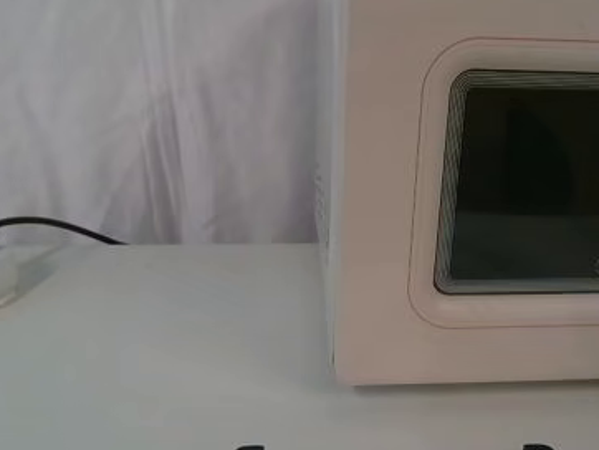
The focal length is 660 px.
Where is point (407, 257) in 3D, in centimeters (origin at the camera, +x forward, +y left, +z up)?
(36.8, -6.2, -1.8)

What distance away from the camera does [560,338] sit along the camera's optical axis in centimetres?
39.3

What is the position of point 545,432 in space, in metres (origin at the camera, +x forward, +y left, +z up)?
(0.365, -0.142, -0.120)

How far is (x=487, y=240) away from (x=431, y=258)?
1.36 inches

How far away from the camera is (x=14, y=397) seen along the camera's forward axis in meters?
0.404

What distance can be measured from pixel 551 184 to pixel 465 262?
0.066 meters

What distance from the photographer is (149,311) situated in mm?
509

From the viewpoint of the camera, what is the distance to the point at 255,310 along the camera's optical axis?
0.512 meters

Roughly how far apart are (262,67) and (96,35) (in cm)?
15.7

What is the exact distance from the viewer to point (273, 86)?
652mm

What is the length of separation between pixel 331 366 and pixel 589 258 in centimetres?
16.8

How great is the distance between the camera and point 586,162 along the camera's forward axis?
0.355 m

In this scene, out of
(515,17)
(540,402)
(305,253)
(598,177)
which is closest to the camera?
(515,17)

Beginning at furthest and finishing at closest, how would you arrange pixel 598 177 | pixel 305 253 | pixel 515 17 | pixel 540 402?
pixel 305 253 > pixel 540 402 > pixel 598 177 > pixel 515 17

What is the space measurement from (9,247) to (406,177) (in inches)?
14.26

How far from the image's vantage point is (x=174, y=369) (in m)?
0.433

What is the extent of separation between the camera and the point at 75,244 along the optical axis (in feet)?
2.222

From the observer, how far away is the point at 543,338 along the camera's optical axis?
1.290 ft

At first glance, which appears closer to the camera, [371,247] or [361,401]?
[371,247]

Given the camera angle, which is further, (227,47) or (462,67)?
(227,47)

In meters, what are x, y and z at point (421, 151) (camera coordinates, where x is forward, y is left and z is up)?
(0.344, -0.064, 0.039)

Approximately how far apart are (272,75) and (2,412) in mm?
391
